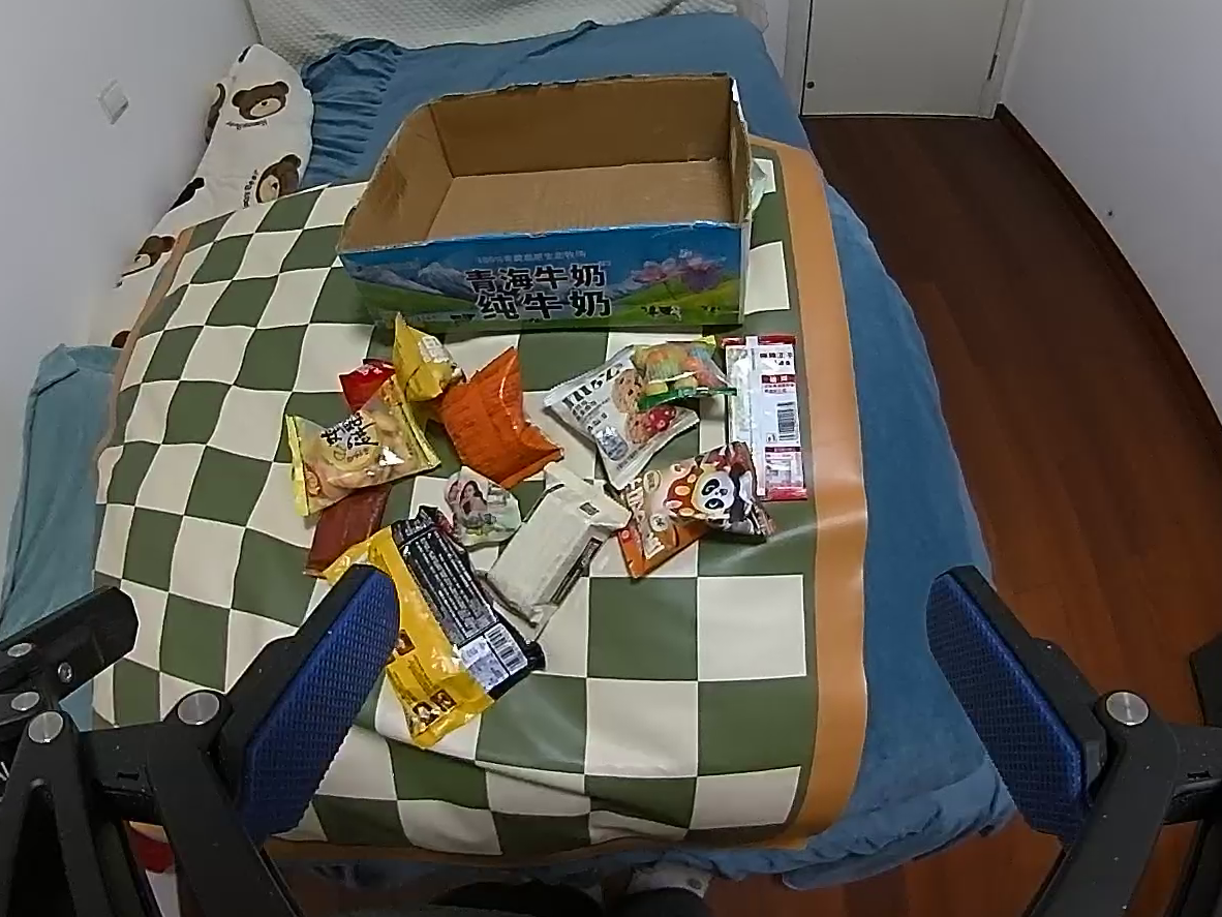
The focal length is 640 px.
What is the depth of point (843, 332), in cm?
50.6
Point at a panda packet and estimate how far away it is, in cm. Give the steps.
Position in the image: (715, 489)
Edge pixels: (673, 516), (757, 487)
Span in the image = sqrt((757 - 673)^2 + (516 - 487)^2) = 89 px
Physical span: about 6.2 cm
Distance from the camera = focal length * physical span / span in the image = 640 * 6.2 / 89 = 44.6 cm
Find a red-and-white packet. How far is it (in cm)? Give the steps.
Position in the image: (761, 368)
Edge pixels: (730, 421), (800, 415)
Span in the image = sqrt((800 - 730)^2 + (421 - 415)^2) = 70 px
Physical span: about 5.4 cm
Distance from the camera = focal length * physical span / span in the image = 640 * 5.4 / 70 = 49.4 cm
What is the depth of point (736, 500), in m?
0.429
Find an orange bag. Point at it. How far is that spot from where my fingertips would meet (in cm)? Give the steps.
Where the fingertips would meet: at (666, 562), depth: about 12.9 cm
Orange bag: at (480, 409), depth: about 46.7 cm
Ahead = object depth - fingertip depth = 46.7 - 12.9 = 33.8 cm
Right of the fingertips: about -13.7 cm
Down from the fingertips: about -1.8 cm
Distance = sqrt(ahead^2 + right^2 + down^2) = sqrt(33.8^2 + (-13.7)^2 + (-1.8)^2) = 36.5 cm
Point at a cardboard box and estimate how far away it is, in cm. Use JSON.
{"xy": [577, 205], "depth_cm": 63.9}
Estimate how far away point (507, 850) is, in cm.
41.7
